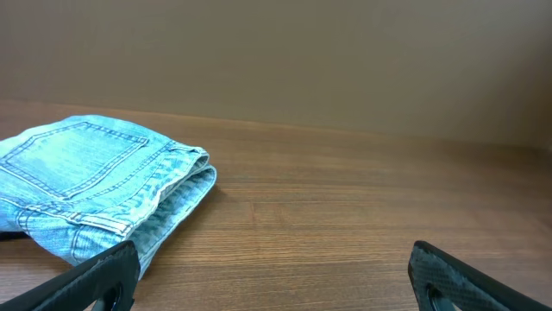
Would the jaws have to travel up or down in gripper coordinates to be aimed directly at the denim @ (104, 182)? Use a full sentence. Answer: To aim directly at the denim @ (104, 182), the end effector must shift, in its own frame, down.
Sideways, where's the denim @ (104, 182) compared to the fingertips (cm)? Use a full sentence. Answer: To be in line with the denim @ (104, 182), the fingertips should slide 19.6 cm left.
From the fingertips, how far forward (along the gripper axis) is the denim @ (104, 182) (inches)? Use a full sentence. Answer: To be level with the denim @ (104, 182), the gripper must still advance 7.9 in.
